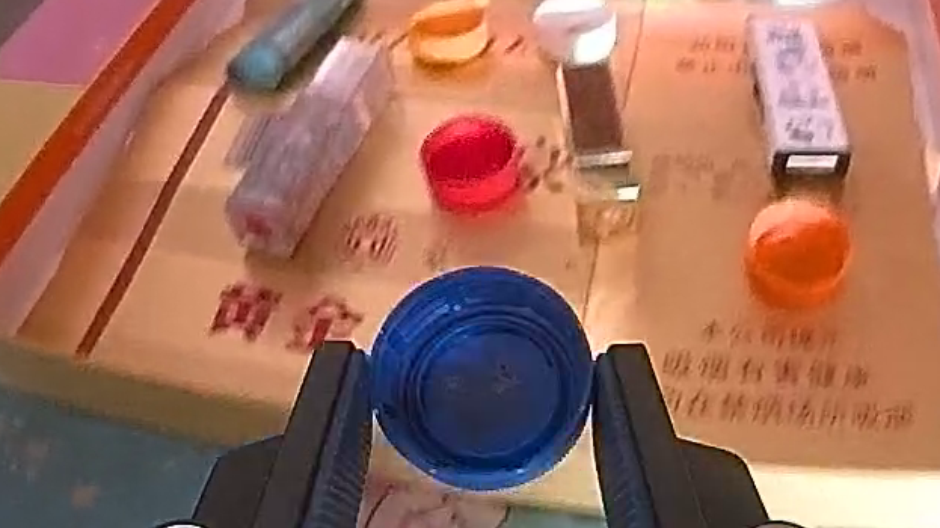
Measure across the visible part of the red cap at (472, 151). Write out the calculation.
True span ≈ 3.3 cm
Opposite edges: (464, 113), (486, 215)
Span in pixels = √((486 − 464)² + (215 − 113)²) = 104 px
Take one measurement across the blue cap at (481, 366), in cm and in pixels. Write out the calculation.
True span ≈ 3.1 cm
Opposite edges: (481, 266), (481, 492)
Span in pixels = 492 − 266 = 226 px
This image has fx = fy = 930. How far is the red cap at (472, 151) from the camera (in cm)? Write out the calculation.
Distance = focal length × true span / span in pixels = 930 × 3.3 / 104 = 29.5 cm
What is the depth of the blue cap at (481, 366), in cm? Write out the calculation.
Distance = focal length × true span / span in pixels = 930 × 3.1 / 226 = 12.8 cm
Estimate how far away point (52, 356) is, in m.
0.226
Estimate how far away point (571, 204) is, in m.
0.282
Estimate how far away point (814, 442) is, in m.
0.214
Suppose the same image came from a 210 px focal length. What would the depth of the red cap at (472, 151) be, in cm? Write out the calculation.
Distance = focal length × true span / span in pixels = 210 × 3.3 / 104 = 6.7 cm
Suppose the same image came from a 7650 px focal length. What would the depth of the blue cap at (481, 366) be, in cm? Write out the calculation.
Distance = focal length × true span / span in pixels = 7650 × 3.1 / 226 = 104.9 cm
